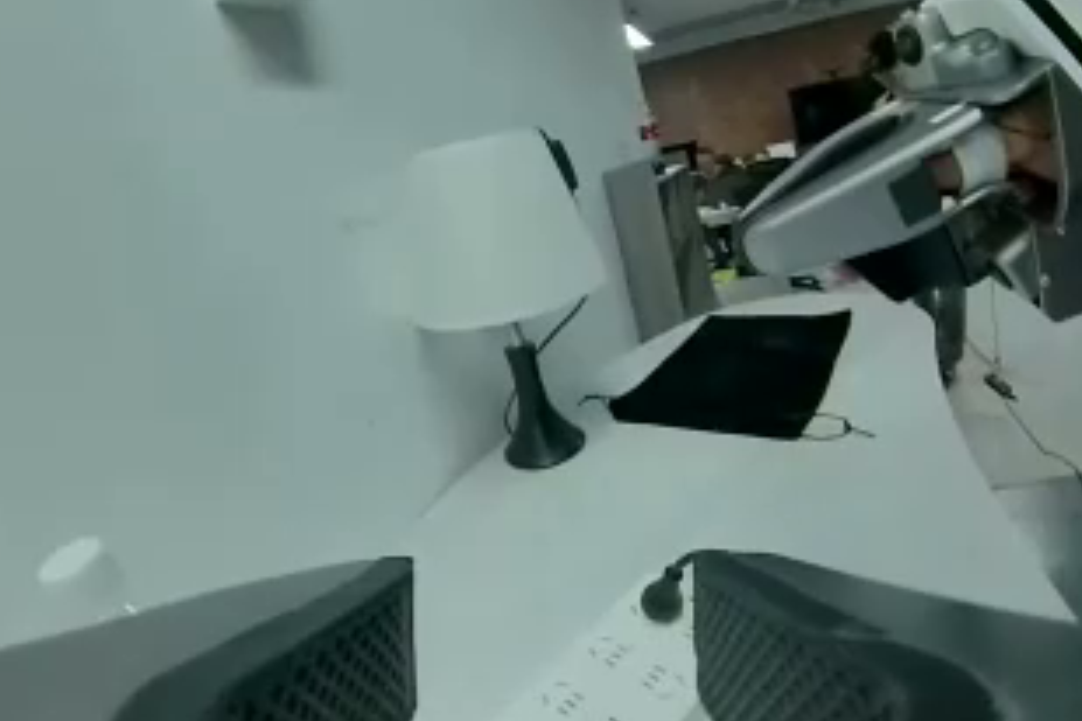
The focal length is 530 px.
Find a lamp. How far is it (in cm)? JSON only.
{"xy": [502, 250], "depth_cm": 46.9}
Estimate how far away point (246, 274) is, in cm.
38.3
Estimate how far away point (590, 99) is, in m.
1.353
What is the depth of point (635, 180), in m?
1.338
